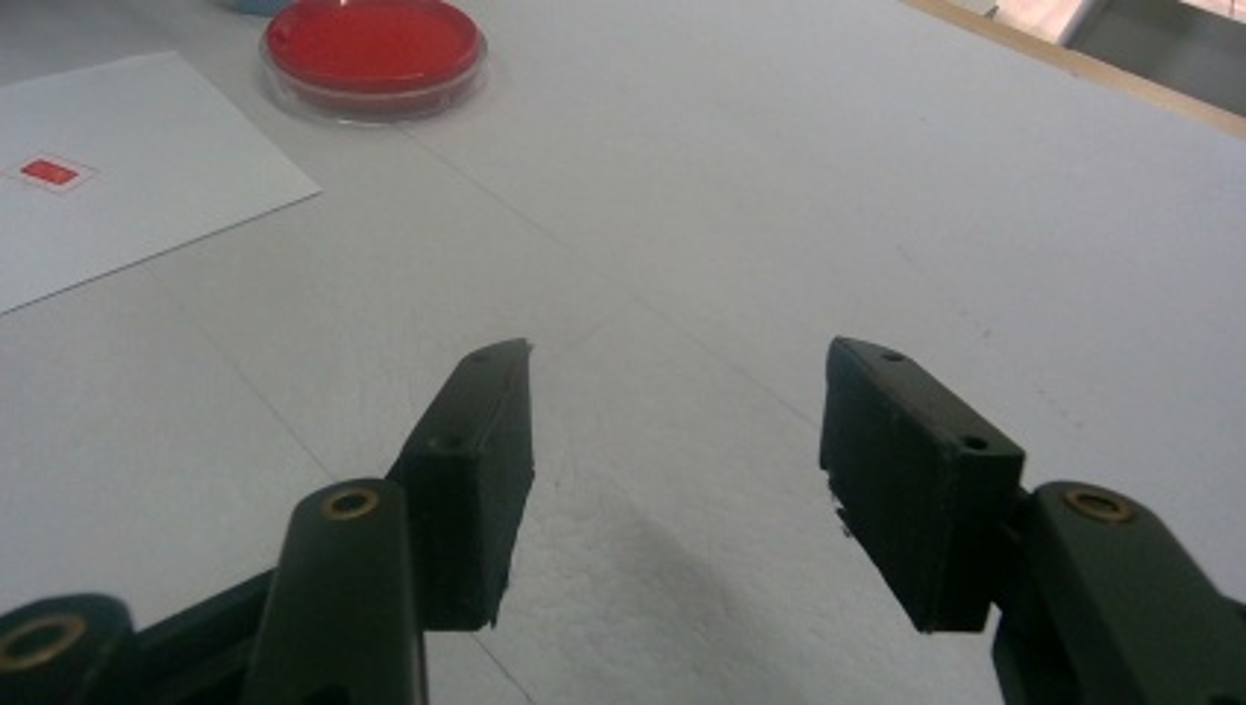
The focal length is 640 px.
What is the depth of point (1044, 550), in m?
0.062
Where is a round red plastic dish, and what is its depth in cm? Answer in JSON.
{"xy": [368, 60], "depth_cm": 22.8}
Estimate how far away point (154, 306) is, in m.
0.162
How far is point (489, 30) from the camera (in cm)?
28.1
